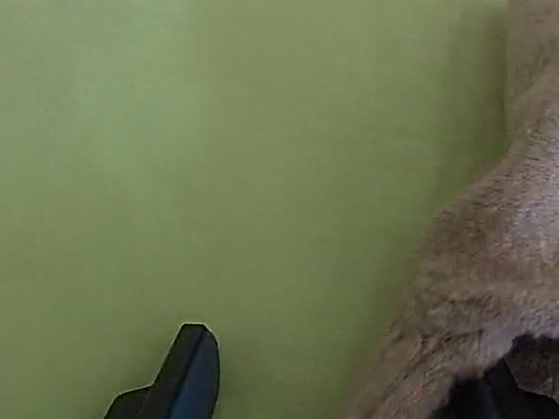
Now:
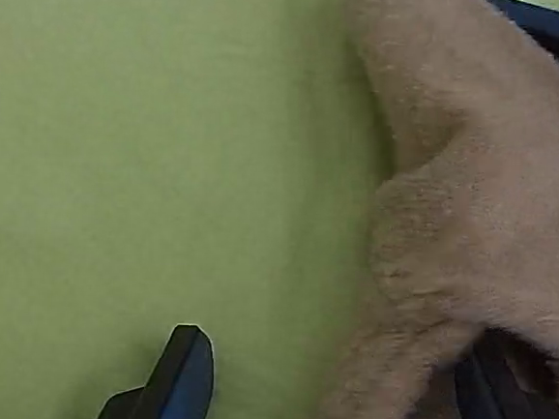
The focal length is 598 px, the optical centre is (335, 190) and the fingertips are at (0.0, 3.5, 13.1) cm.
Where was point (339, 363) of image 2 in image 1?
[370, 364]
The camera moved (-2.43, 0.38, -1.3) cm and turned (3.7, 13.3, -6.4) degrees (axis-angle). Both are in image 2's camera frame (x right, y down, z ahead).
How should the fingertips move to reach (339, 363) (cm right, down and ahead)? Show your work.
Match in image 1: (370, 364)
Lens distortion: small
Corrected for the turn = (370, 364) rotated by (-3.7, -13.3, 6.4) degrees = (207, 405)
Parallax in x = 207 - 339 = -132 px
Pixels from centre = 207 - 335 = -128 px
Depth = (focal length · move right - pixels from centre · move ahead) / parallax = (598 · (-2.43) - (-128) · (-1.3)) / (-132) = (-1453.14 - 166.4) / (-132) = -1619.54 / (-132) = 12.3 cm
Right of the camera = (x - centre x) · depth / focal length = (339 - 335) · 12.3 / 598 = 0.1 cm
Down from the camera = (y - centre y) · depth / focal length = (363 - 190) · 12.3 / 598 = 3.6 cm
From the fingertips = (right, down, depth) - fingertips = (0.1, 3.6, 12.3) - (0.0, 3.5, 13.1) = (0.1, 0.1, -0.8) cm
Would closing now pinch that exact spot? yes
